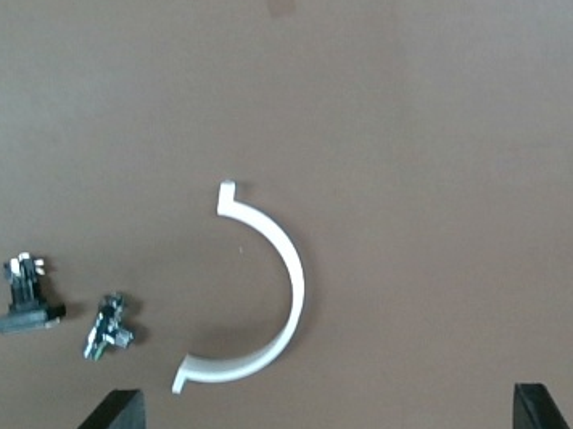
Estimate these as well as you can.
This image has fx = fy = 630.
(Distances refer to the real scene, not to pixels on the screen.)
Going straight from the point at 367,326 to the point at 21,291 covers 0.31 metres.
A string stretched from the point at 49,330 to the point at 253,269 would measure 0.20 metres.
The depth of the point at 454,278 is 0.56 metres.
